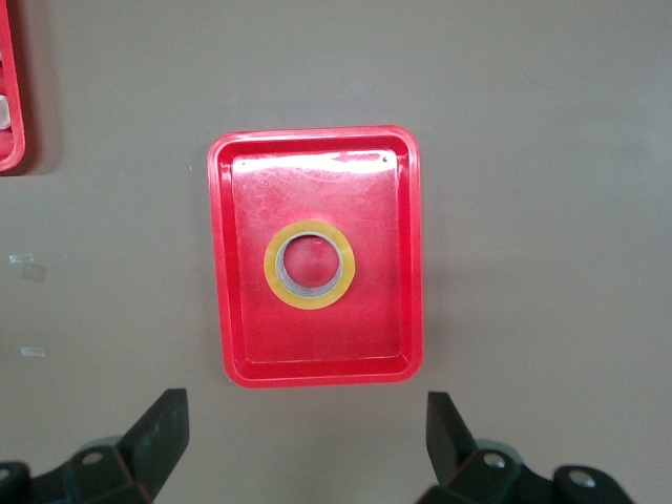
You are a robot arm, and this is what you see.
Checking alignment with the plain red tray at pixel <351, 179>: does the arm go left or right? It's right for the plain red tray at pixel <351, 179>.
Quick check: fingertips to the tape at pixel <299, 296>, along the approach axis, how far? Still 34.1cm.
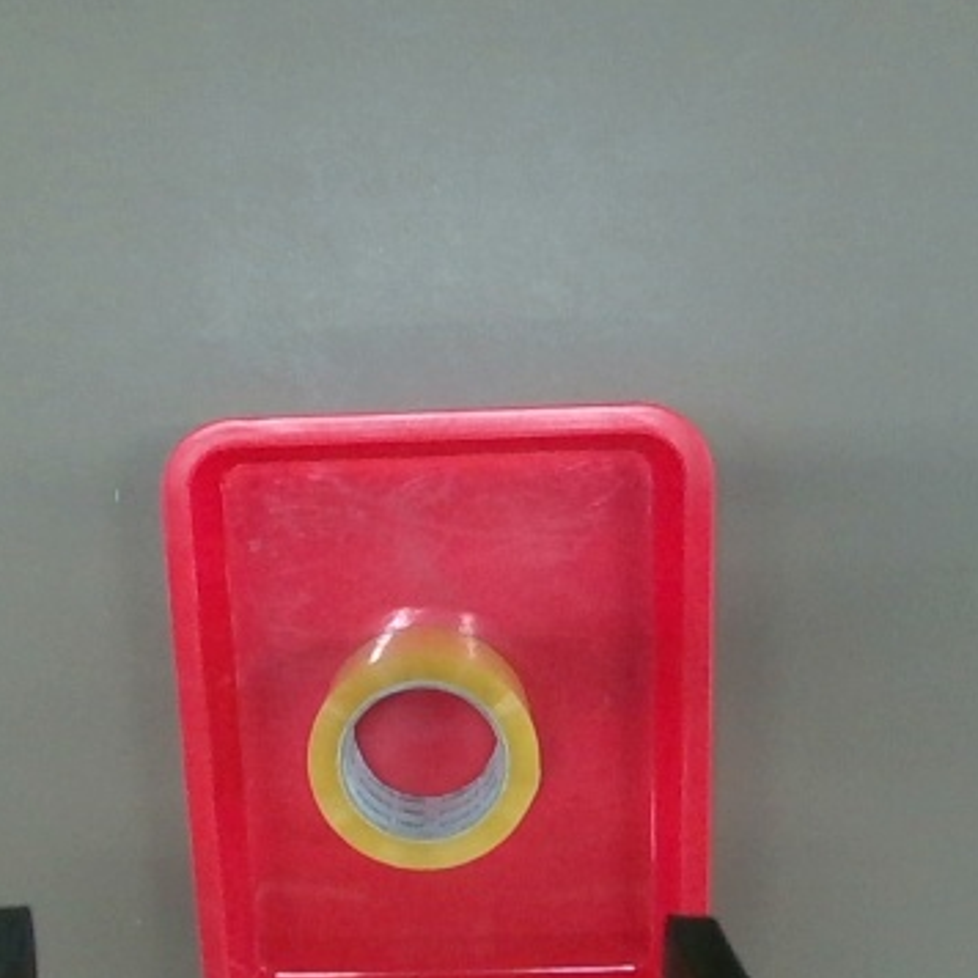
Checking alignment with the plain red tray at pixel <553, 523>: does the arm go left or right? It's right for the plain red tray at pixel <553, 523>.
Quick check: fingertips to the tape at pixel <407, 831>, along the approach axis, how far? Still 35.4cm.
